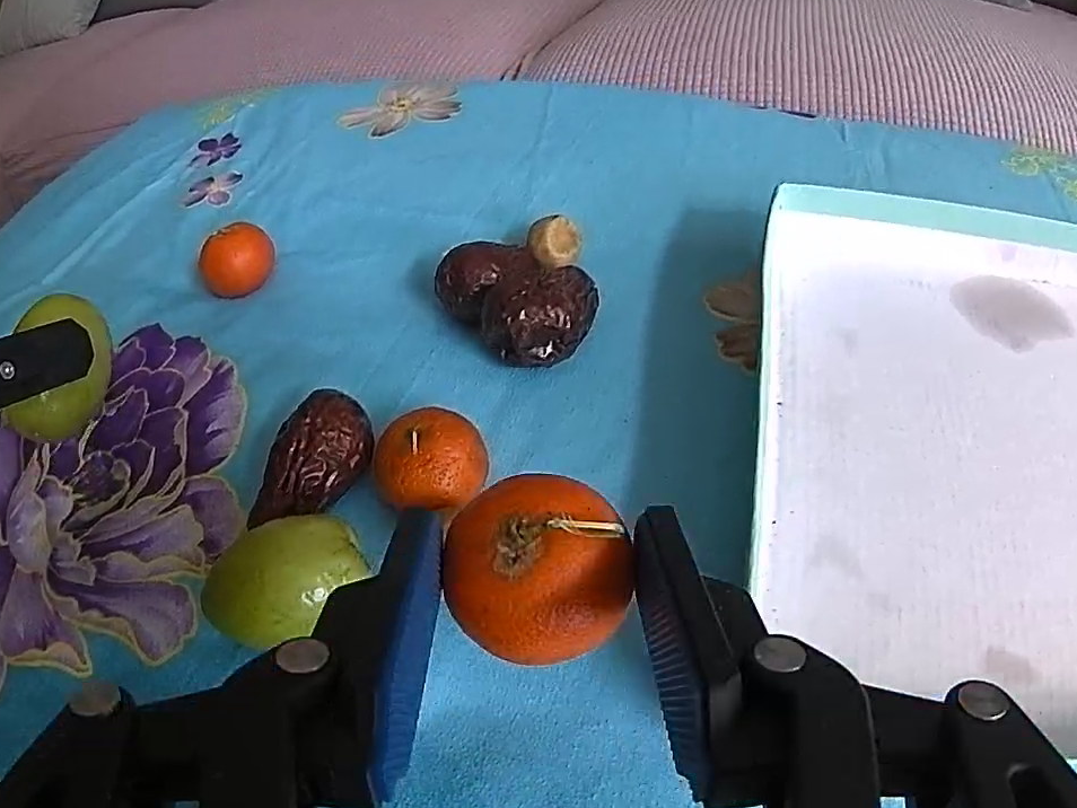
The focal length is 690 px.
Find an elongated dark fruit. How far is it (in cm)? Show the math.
Location: (313, 456)
Edge pixels: (270, 450), (358, 480)
Size in the image = √((358 − 270)² + (480 − 450)²) = 93 px
Real size ≈ 3.0 cm
Depth = focal length × real size / size in the image = 690 × 3.0 / 93 = 22.3 cm
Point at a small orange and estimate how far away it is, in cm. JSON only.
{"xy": [235, 258], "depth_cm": 30.6}
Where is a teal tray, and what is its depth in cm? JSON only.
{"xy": [1030, 233], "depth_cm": 24.8}
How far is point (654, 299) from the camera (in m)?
0.28
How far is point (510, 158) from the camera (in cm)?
38.0
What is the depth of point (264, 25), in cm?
70.6
